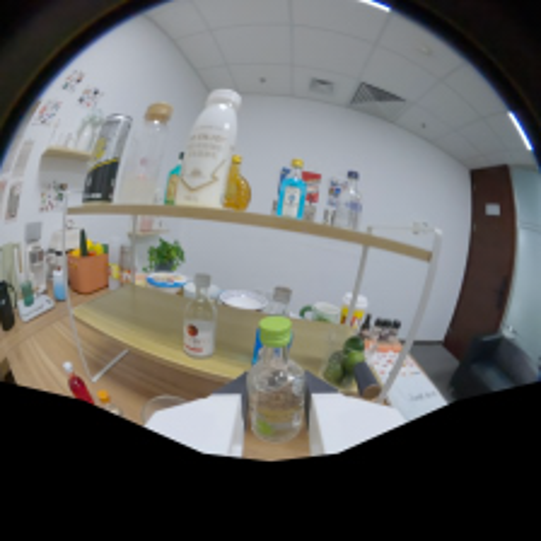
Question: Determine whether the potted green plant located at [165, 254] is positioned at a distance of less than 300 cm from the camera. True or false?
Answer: True

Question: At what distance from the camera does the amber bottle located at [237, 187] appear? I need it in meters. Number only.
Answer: 0.290

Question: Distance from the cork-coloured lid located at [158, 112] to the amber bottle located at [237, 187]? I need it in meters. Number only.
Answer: 0.167

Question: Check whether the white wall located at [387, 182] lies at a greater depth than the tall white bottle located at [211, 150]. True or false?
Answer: True

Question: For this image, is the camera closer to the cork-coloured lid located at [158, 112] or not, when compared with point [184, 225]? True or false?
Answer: True

